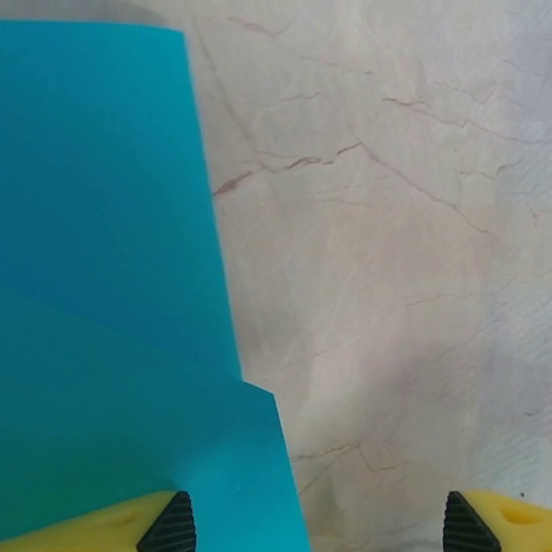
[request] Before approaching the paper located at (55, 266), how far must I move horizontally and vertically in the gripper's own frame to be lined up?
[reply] The alignment correction needed for the paper located at (55, 266) in the tool frame is 4.3 cm to the left and 4.3 cm up.
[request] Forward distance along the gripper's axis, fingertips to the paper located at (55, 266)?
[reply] 1.1 cm along the approach axis.
